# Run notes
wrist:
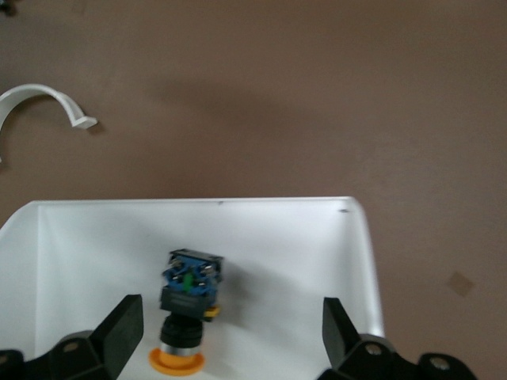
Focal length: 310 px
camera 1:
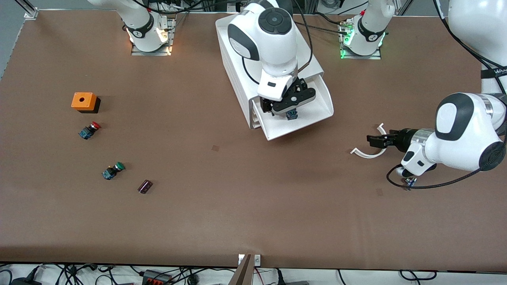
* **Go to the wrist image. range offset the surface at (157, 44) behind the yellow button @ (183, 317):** 240 mm
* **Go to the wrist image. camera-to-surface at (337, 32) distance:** 429 mm
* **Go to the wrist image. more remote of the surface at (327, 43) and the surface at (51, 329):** the surface at (327, 43)
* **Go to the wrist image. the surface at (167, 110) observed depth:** 451 mm
